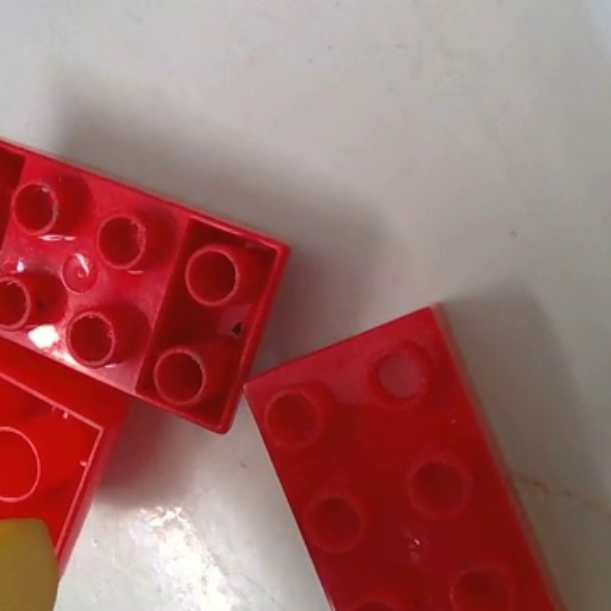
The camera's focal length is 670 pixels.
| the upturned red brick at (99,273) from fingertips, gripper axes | Left: 4.0 cm, up: 3.0 cm, forward: 3.0 cm. |
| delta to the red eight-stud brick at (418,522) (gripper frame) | Right: 1.1 cm, up: 0.1 cm, forward: 0.6 cm. |
